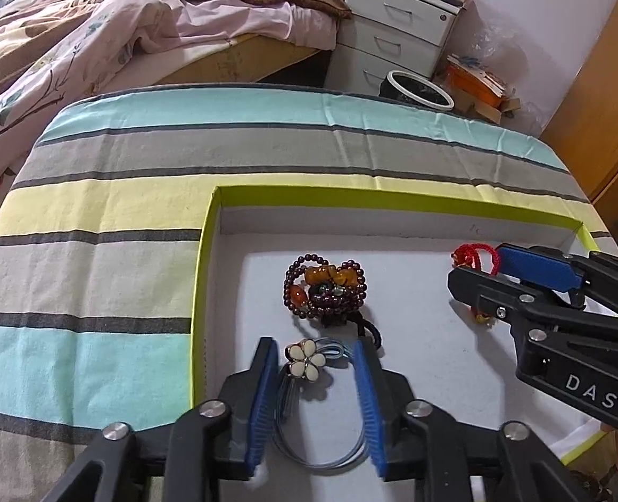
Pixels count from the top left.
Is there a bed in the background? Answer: Yes, at the upper left.
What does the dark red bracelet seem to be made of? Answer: It seems to be made of small, shiny round beads.
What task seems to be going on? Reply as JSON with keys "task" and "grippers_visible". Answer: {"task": "picking up or placing small accessories in a shallow box", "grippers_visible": 2}
i need the depth for the white flower charm at (x=303, y=361)
Use a full sentence. Answer: The depth of the white flower charm at (x=303, y=361) is 11.9 centimeters.
How far back from the lens is the white nightstand at (x=392, y=33)? Use a full sentence. Answer: The distance from the camera to the white nightstand at (x=392, y=33) is 94.6 centimeters.
